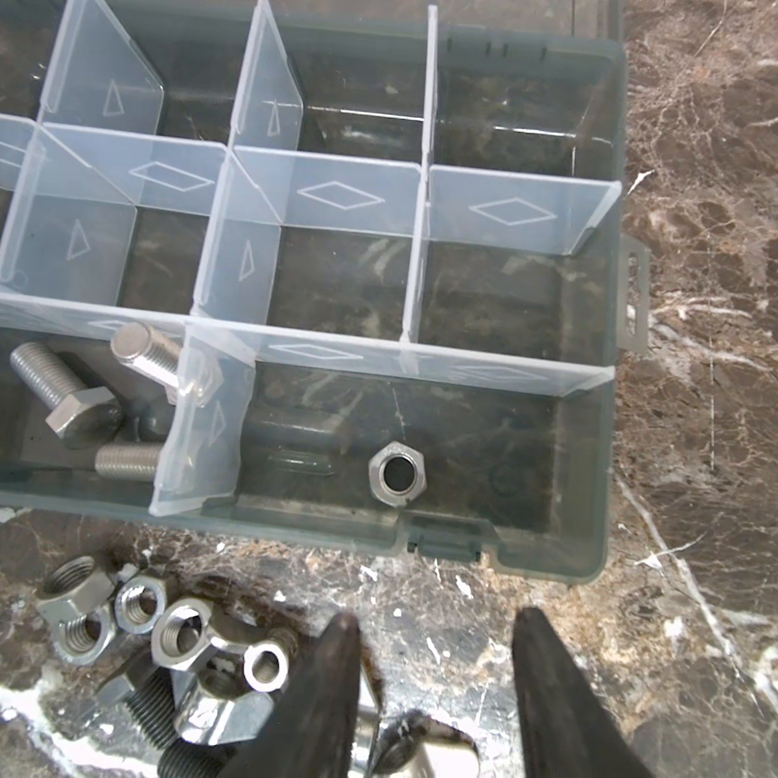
1. Along the gripper's pointing direction, would the single silver nut at (397,472) lie beyond a 23 centimeters advance?
No
2. What side-to-side motion aligns the claw with the single silver nut at (397,472)? Tell me briefly.
From here, 1.6 centimeters to the left.
